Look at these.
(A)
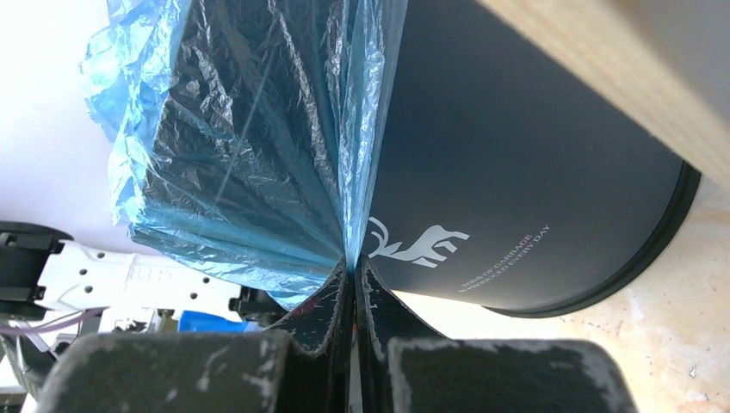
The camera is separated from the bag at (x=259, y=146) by 0.127m.
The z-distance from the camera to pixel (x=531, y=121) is 0.137m.
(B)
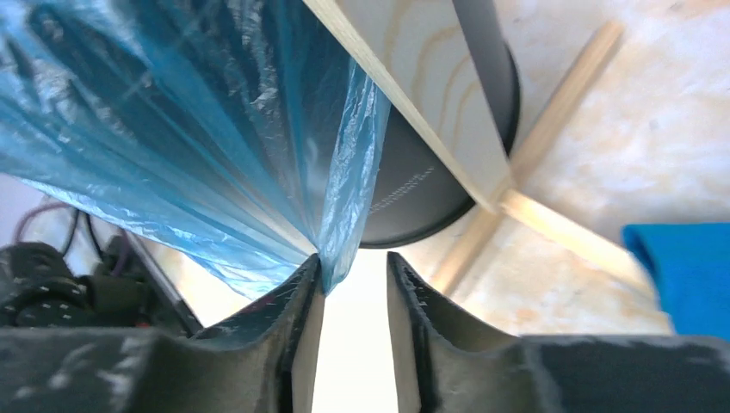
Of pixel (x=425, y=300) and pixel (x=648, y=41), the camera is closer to pixel (x=425, y=300).
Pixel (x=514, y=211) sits 0.234m from the camera.
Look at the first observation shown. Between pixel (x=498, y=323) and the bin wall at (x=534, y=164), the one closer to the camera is the bin wall at (x=534, y=164).
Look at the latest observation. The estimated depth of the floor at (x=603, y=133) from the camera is 0.254m.
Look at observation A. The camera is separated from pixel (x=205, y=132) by 0.123m.
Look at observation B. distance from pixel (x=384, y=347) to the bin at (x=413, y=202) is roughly 0.132m
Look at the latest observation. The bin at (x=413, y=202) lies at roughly 0.233m from the camera.
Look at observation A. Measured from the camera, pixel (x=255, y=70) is 0.118m away.
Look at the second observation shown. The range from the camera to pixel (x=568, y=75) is 0.270m.
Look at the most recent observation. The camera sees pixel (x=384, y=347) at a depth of 0.298m.
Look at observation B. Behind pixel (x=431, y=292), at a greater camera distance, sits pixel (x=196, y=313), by 0.297m.
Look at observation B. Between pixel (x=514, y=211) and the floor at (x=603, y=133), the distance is 0.090m.
